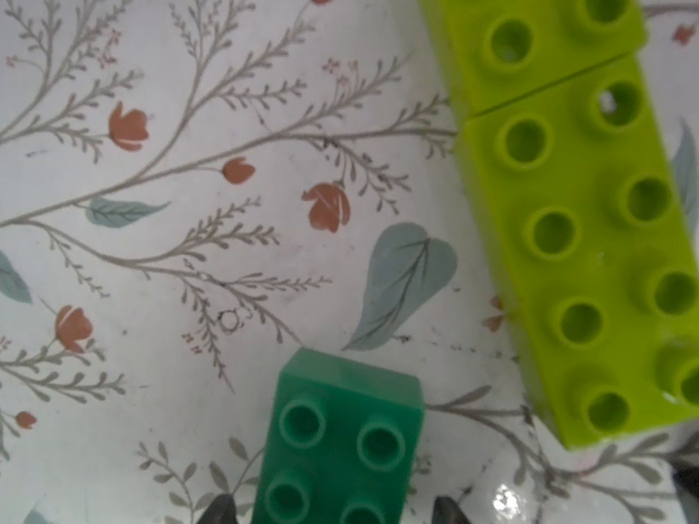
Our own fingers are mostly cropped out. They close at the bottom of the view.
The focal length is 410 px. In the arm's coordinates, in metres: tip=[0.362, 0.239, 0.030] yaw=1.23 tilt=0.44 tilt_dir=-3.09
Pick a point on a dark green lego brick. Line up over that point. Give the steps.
Dark green lego brick: pixel (348, 412)
Spot straight below the gripper: (336, 522)
Error right in the picture ≈ 0.003 m
Error up in the picture ≈ 0.027 m
Picture right, in the arm's axes = (cos(yaw), sin(yaw)) = (cos(1.23), sin(1.23)) = (0.334, 0.942)
Picture up, in the arm's axes = (-sin(yaw), cos(yaw)) = (-0.942, 0.334)
Move = error right × picture right + error up × picture up = 0.003 × (0.334, 0.942) + 0.027 × (-0.942, 0.334) = (-0.024, 0.012) m
Goal = tip + move = (0.362, 0.239) + (-0.024, 0.012) = (0.338, 0.251) m
Distance to move = √((-0.024)² + 0.012²) = 0.027 m
Lined up already (within 0.02 m)? 0.027 ≥ 0.02, so no
